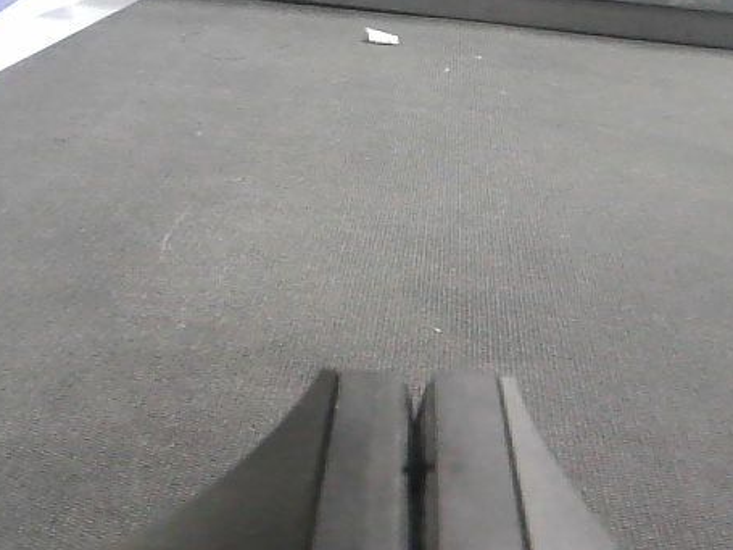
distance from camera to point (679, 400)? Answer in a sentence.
Judging by eye, point (679, 400) is 12.8 in from the camera.
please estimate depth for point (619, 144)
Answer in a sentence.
The camera sees point (619, 144) at a depth of 23.6 in.
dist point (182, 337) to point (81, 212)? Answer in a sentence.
The distance separating point (182, 337) and point (81, 212) is roughly 5.4 in.
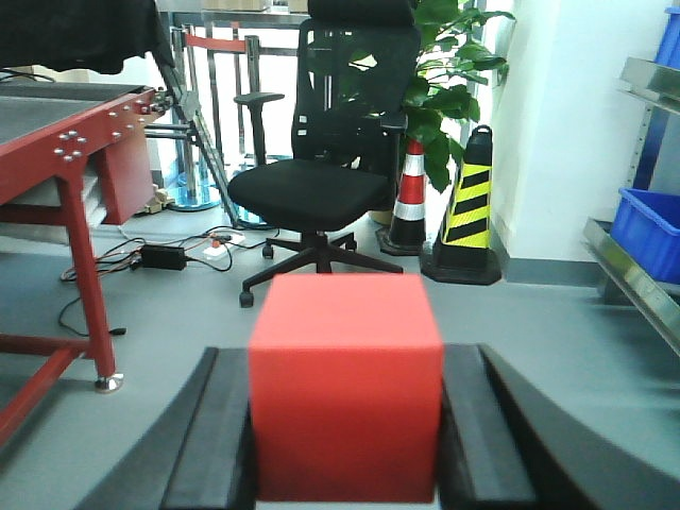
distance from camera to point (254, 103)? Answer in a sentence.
Judging by eye, point (254, 103) is 71.1 in from the camera.
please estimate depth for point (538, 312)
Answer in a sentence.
The camera sees point (538, 312) at a depth of 72.6 in.
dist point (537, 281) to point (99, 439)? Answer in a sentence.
The distance separating point (537, 281) and point (99, 439) is roughly 61.2 in.
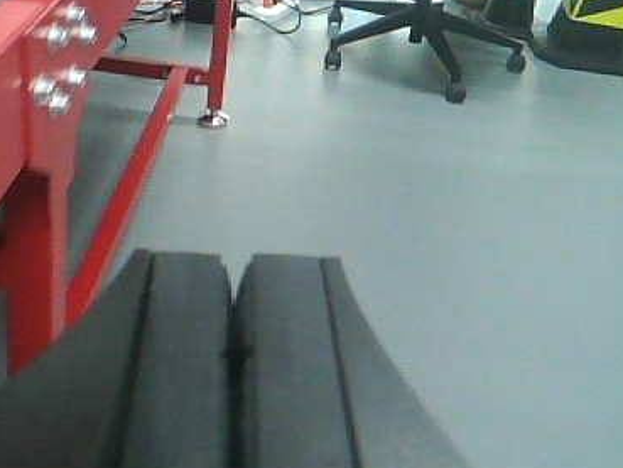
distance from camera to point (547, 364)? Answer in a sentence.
Judging by eye, point (547, 364) is 60.5 in from the camera.
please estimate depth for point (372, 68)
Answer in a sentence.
The camera sees point (372, 68) at a depth of 101.9 in.
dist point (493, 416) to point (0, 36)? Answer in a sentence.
The distance separating point (493, 416) and point (0, 36) is roughly 44.1 in.
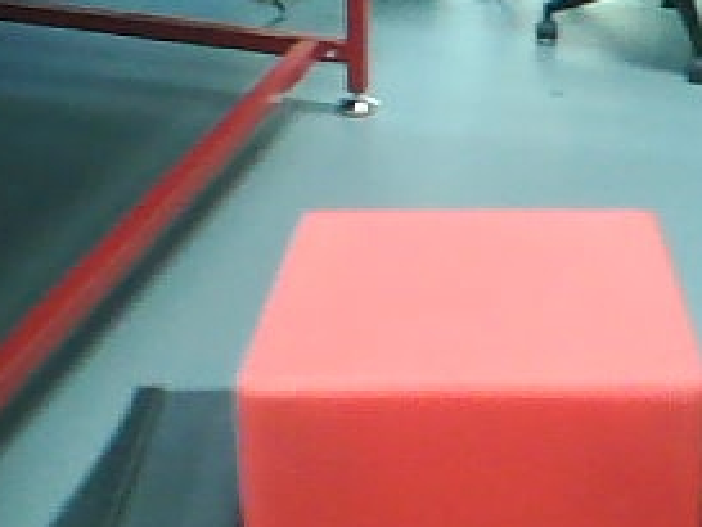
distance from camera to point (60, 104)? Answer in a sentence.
Judging by eye, point (60, 104) is 103.0 in from the camera.
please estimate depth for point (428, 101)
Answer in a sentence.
The camera sees point (428, 101) at a depth of 102.2 in.
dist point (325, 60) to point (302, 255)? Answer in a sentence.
The distance separating point (325, 60) and point (302, 255) is roughly 99.0 in.
